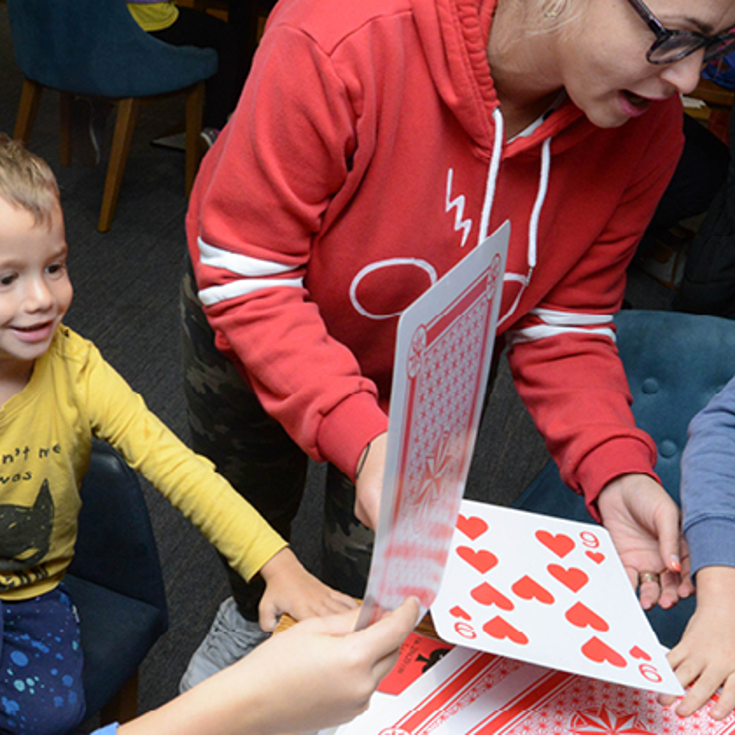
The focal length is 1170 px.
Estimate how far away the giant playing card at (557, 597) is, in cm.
101.8
